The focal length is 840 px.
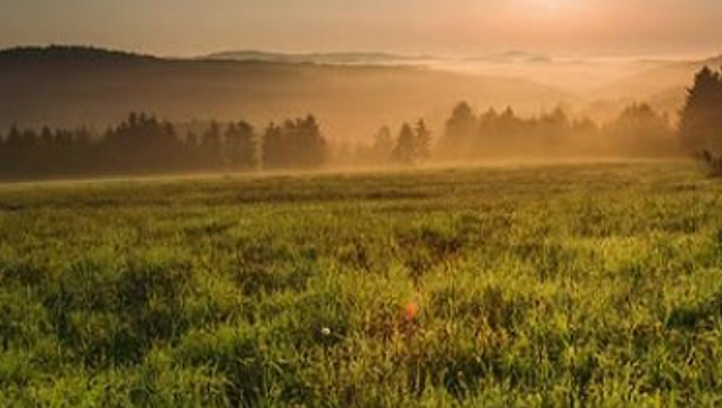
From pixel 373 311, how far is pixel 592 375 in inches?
139

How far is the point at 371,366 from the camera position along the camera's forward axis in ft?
25.3

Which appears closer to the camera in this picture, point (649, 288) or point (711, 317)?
point (711, 317)

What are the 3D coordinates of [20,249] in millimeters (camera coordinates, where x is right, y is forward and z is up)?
(-7305, 19636, -940)

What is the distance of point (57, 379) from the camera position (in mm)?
8406

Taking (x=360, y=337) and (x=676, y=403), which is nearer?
(x=676, y=403)

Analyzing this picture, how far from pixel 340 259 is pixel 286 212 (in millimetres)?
14326

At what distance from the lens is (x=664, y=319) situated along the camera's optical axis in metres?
8.87

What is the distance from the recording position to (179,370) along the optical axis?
324 inches

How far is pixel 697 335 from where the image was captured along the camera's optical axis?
26.4 ft

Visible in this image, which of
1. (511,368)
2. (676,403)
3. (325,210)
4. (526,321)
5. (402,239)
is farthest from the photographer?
(325,210)

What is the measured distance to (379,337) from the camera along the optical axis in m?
8.83

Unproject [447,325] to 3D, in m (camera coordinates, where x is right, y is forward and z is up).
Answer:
(0.91, 8.81, -1.26)

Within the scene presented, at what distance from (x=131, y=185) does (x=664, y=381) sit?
75.3 meters

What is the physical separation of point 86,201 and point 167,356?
42.0 metres

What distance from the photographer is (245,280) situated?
43.3 ft

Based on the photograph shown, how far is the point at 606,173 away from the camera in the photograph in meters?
70.2

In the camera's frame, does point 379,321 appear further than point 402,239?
No

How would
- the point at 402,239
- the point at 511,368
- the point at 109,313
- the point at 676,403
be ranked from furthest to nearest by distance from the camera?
the point at 402,239 > the point at 109,313 > the point at 511,368 > the point at 676,403

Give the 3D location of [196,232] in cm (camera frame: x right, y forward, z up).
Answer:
(-420, 2287, -70)

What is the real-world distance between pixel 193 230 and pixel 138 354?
1428 cm

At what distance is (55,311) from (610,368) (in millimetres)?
7504

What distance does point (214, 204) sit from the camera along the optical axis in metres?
40.2
